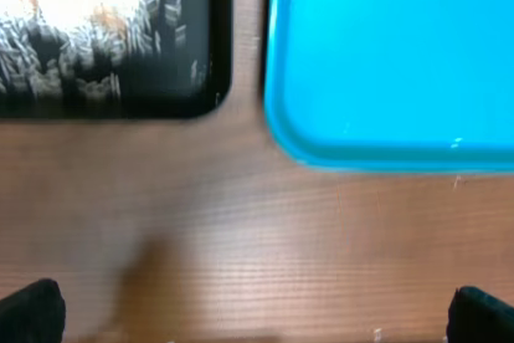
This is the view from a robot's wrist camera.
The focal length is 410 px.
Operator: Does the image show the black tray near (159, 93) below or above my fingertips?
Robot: Above.
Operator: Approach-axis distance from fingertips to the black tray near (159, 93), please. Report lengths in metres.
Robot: 0.167 metres.
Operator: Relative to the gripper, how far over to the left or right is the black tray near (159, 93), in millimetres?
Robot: 60 millimetres to the left.
